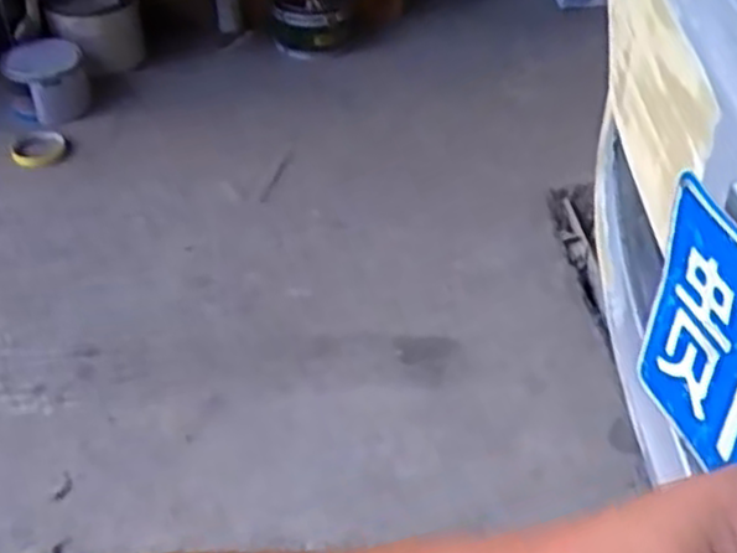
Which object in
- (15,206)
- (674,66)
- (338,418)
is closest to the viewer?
(674,66)

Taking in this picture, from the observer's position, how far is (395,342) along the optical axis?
1217mm

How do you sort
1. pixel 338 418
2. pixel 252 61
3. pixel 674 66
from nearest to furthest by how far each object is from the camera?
pixel 674 66
pixel 338 418
pixel 252 61

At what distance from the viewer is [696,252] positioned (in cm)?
41.2

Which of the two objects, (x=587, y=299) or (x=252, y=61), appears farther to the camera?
(x=252, y=61)

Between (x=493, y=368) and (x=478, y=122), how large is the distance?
1.717 ft

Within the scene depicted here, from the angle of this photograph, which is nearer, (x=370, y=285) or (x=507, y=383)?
(x=507, y=383)

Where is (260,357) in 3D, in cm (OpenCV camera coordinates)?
(-13.7, 10.3, 120.5)

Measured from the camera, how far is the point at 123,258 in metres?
1.290

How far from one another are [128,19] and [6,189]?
1.197 ft

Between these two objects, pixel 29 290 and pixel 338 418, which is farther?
pixel 29 290

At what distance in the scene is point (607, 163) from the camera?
0.849 meters

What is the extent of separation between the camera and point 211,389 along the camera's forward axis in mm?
1176

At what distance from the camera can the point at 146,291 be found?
49.44 inches

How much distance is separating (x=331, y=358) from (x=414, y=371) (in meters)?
0.108

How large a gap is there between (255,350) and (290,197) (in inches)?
12.66

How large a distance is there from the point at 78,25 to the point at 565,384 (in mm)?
1018

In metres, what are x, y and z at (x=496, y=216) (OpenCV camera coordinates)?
(0.195, -0.092, 1.416)

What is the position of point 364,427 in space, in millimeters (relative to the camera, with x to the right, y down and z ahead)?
(-4, 179, 1123)

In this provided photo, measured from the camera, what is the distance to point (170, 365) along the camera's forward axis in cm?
121.5

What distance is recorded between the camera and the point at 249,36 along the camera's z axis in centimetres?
173.8

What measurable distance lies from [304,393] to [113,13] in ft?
2.625

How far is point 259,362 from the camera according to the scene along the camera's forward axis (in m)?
1.203
